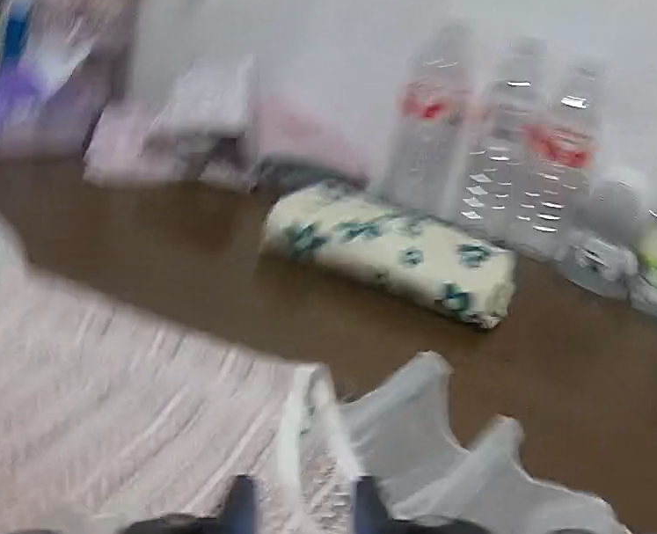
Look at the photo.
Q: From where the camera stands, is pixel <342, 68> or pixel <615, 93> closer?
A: Looks like pixel <615, 93>.
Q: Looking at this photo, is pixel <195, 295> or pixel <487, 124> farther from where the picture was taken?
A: Pixel <487, 124>.
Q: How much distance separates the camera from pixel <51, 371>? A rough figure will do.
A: 11 inches, roughly.
